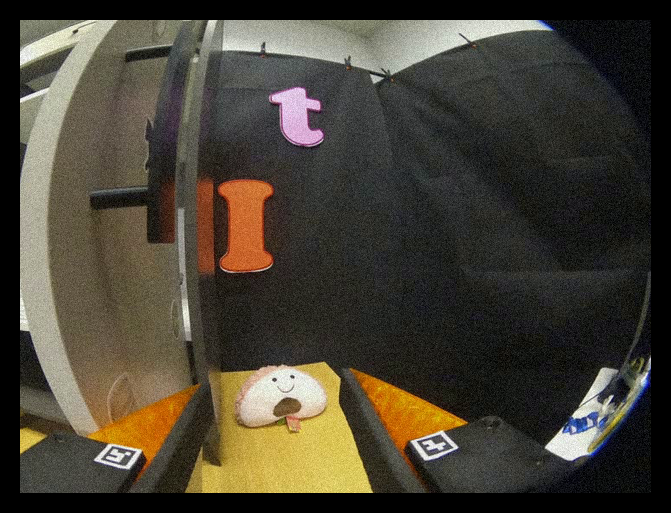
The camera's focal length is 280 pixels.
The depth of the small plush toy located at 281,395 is 0.479 m.
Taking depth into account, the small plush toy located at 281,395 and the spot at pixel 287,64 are 1.230 m apart.
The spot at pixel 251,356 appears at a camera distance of 0.730 m.
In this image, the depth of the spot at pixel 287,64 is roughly 0.830 m.
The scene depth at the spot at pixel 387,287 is 0.928 m.
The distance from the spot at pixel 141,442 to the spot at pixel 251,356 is 0.739 m.
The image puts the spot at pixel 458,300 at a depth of 0.821 m.
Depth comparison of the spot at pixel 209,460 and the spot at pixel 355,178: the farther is the spot at pixel 355,178.
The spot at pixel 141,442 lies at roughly 0.059 m from the camera.
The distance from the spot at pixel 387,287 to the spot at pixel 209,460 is 0.773 m.
